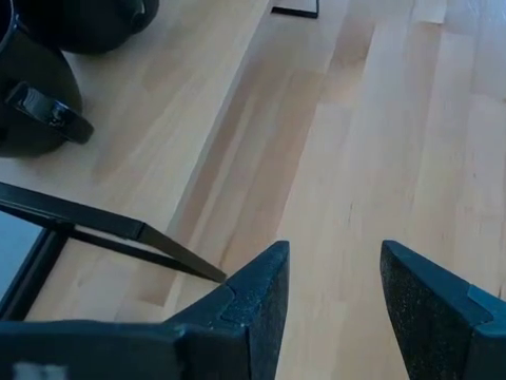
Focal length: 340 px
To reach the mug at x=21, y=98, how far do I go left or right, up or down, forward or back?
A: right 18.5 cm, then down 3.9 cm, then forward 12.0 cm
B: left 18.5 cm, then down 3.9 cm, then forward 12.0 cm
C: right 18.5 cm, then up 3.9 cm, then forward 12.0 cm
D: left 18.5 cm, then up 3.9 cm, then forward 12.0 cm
D
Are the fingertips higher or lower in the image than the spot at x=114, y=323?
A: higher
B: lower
A
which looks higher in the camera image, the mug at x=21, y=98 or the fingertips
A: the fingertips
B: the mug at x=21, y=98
B
